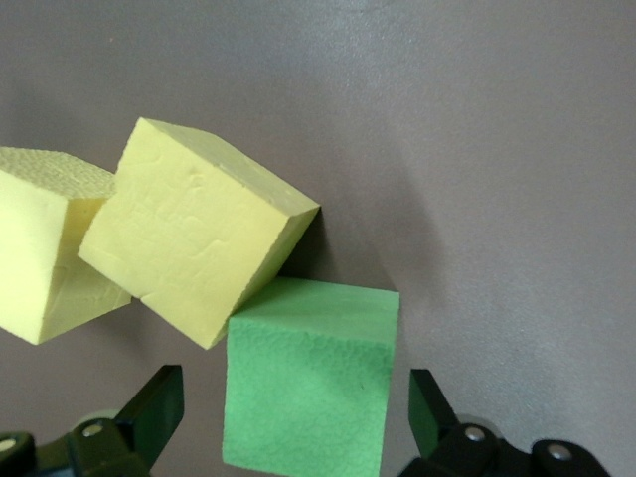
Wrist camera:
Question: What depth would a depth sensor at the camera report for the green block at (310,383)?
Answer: 5.4 inches.

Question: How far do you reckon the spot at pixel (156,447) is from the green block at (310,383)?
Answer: 2.2 inches.

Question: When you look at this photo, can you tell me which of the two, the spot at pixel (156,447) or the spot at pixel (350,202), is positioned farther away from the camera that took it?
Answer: The spot at pixel (350,202).

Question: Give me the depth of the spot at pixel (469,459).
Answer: 3.7 inches.

